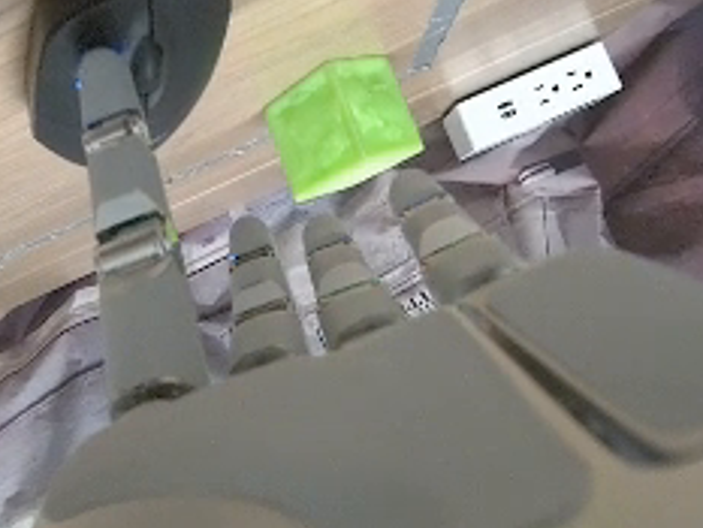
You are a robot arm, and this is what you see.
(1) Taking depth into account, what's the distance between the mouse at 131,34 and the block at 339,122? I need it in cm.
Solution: 18.8
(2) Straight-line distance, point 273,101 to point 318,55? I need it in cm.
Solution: 4.7
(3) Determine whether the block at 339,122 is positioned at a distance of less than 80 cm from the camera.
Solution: Yes
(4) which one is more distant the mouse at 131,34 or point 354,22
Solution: point 354,22
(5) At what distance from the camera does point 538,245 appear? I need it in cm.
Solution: 71.9
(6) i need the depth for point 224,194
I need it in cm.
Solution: 58.5
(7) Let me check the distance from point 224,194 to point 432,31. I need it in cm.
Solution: 26.8
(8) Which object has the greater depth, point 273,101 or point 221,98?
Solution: point 273,101
